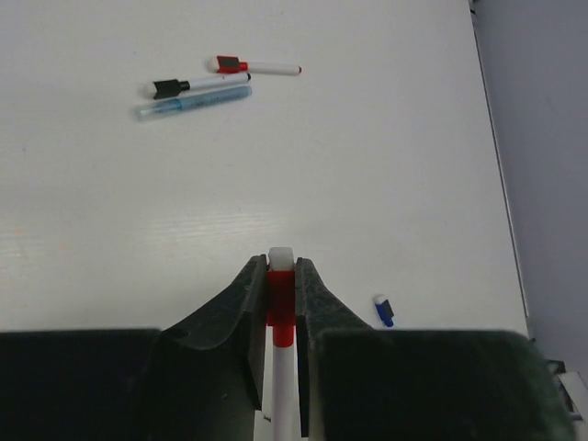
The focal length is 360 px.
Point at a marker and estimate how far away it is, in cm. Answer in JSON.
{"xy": [170, 87], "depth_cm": 31.5}
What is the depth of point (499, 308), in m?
0.590
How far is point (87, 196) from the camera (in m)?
0.276
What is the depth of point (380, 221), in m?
0.458
